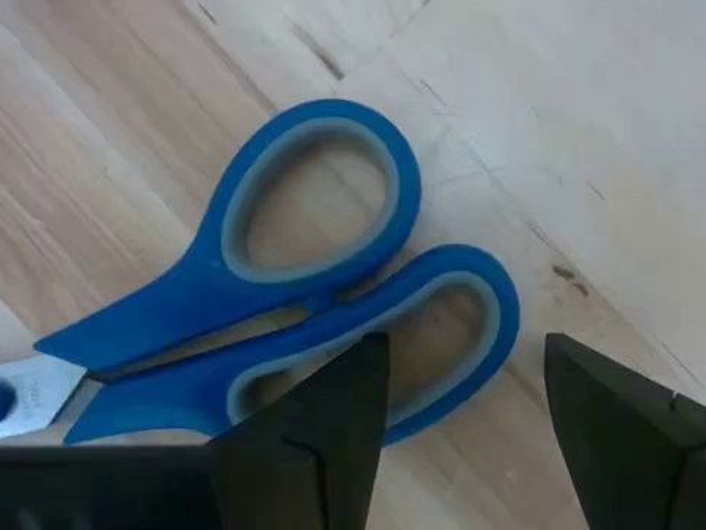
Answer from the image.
### In this wrist-cam shot, is the scissors near (x=212, y=292) on the left or the right side of the fingers?
Left, judging by the image.

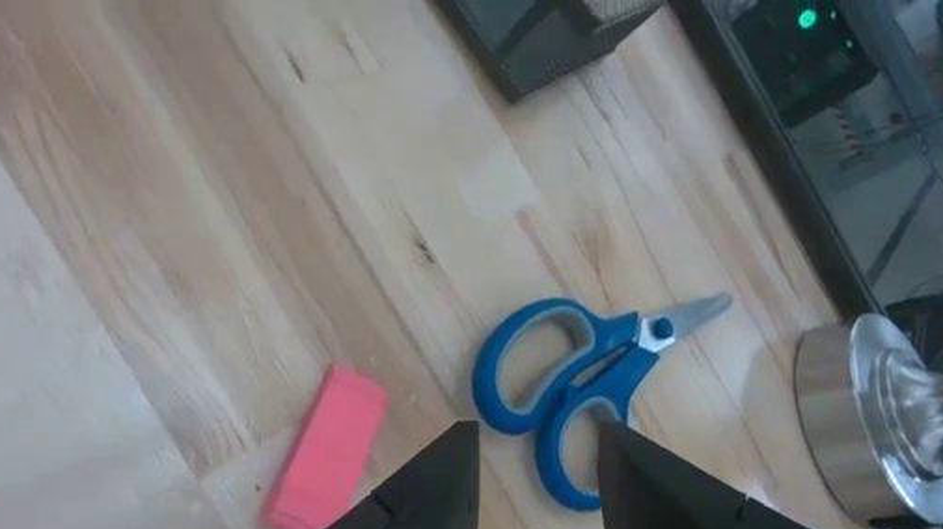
### In this wrist-cam shot, is the blue-handled scissors near (x=623, y=341) on the left or the right side of the fingers?
Right, judging by the image.

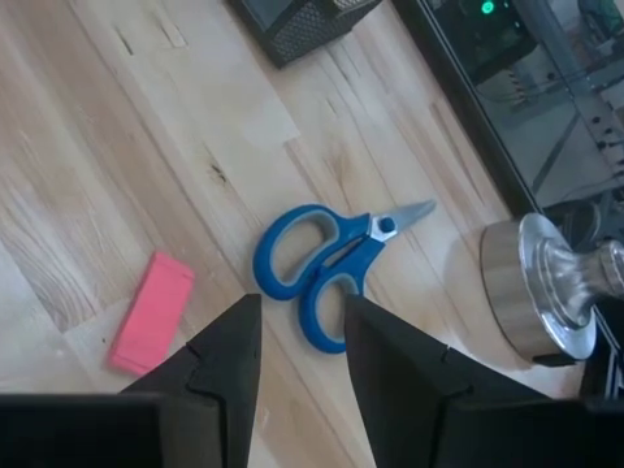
### In this wrist-cam shot, is the small pink eraser near (x=151, y=323) on the left or the right side of the fingers?
Left, judging by the image.

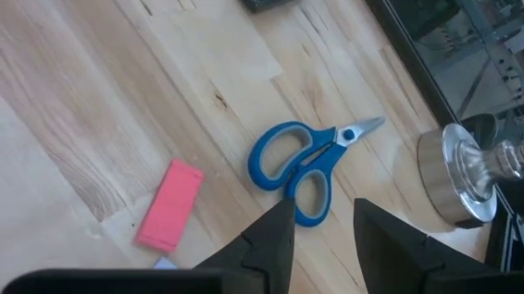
### In this wrist-cam shot, is the small pink eraser near (x=167, y=218) on the left or the right side of the fingers?
Left, judging by the image.

